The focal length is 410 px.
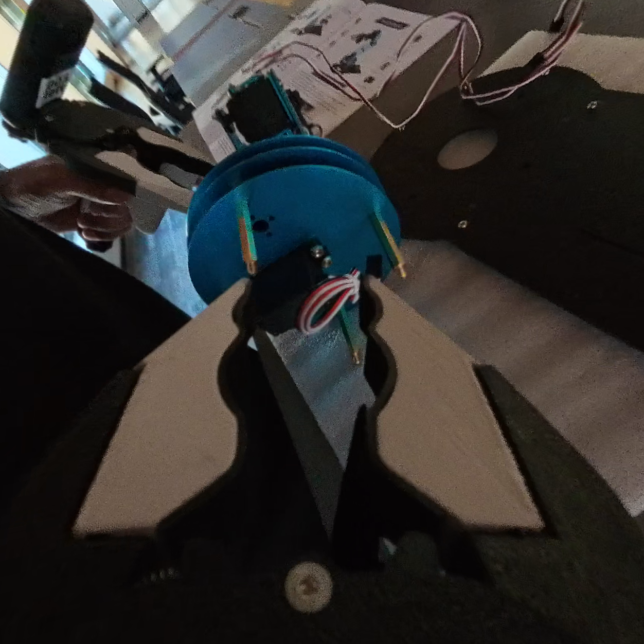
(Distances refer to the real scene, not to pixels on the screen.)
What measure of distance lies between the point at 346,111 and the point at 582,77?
0.743 feet

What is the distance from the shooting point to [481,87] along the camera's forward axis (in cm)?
31.7

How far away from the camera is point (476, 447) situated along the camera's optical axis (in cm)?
7.5

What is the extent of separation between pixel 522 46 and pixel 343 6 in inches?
14.52

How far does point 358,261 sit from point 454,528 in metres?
0.19

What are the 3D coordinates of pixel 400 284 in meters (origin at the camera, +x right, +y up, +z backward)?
(0.051, 0.024, -0.267)

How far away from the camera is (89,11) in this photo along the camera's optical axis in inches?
11.66

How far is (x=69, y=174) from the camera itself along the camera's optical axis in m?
0.34

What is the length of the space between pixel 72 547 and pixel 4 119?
407 millimetres

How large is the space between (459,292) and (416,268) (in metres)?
0.04

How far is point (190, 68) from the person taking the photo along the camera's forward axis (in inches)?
109.23

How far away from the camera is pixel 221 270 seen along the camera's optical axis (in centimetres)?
22.7

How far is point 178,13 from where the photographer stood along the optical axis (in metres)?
4.59

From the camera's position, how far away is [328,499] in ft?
0.71

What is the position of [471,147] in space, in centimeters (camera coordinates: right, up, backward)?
(10.5, 12.3, -29.4)

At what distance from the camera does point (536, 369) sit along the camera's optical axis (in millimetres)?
195

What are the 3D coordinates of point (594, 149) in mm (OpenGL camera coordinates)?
(153, 96, -236)
